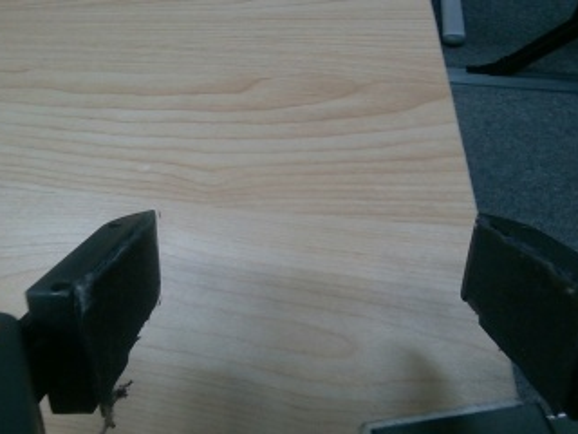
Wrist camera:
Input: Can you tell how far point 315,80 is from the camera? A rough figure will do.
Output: Around 201 mm.
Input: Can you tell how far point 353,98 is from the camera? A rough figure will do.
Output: Around 191 mm.
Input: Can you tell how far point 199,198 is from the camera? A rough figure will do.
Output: Around 154 mm.
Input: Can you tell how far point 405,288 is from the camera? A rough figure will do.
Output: Around 129 mm.
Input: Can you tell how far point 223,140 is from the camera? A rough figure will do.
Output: Around 174 mm.
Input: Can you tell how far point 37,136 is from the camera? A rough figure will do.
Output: Around 178 mm.
